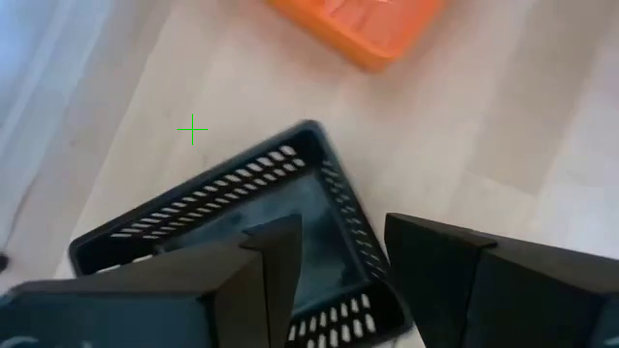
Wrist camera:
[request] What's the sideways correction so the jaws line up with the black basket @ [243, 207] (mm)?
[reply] left: 55 mm
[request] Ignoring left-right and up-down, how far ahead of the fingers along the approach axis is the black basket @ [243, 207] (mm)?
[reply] 88 mm
